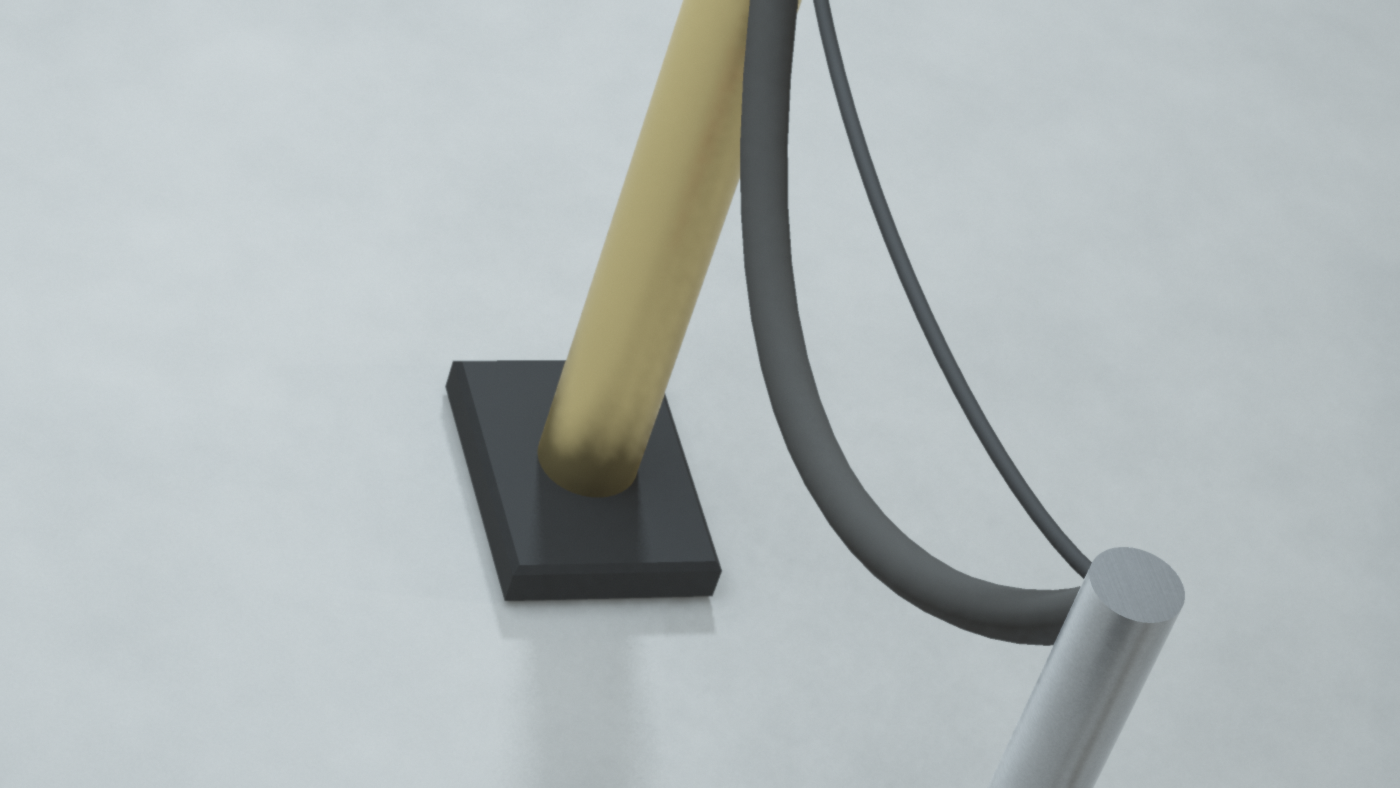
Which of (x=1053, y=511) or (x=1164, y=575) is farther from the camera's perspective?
(x=1053, y=511)

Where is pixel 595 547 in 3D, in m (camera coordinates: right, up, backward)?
(-0.029, -0.043, -1.227)

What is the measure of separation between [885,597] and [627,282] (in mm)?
140

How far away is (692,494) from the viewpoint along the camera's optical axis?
125.1 centimetres

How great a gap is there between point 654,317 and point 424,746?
0.132 metres

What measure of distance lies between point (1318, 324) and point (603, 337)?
29.7 cm

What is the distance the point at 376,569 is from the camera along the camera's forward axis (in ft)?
4.007

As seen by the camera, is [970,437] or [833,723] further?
[970,437]

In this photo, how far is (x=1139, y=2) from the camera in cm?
149.0

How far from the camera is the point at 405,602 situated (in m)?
1.215

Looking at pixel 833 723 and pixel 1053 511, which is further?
pixel 1053 511

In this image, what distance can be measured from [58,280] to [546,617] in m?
0.178

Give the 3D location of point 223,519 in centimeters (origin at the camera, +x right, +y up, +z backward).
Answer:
(-13.3, -3.5, -122.0)

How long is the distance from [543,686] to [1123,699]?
31.3 centimetres

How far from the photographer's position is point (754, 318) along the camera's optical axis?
1.106 metres

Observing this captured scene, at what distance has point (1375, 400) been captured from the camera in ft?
4.517

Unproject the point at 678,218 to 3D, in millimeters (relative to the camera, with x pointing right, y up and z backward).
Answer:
(-6, 47, -1164)

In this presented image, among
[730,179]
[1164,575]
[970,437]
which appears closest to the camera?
[1164,575]

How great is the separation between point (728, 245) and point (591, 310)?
157 mm

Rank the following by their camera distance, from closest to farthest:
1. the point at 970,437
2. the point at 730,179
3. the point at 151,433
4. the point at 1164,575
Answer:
the point at 1164,575, the point at 730,179, the point at 151,433, the point at 970,437

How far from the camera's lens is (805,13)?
1440 millimetres

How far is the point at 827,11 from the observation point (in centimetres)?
107.5

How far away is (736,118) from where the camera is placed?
44.91 inches
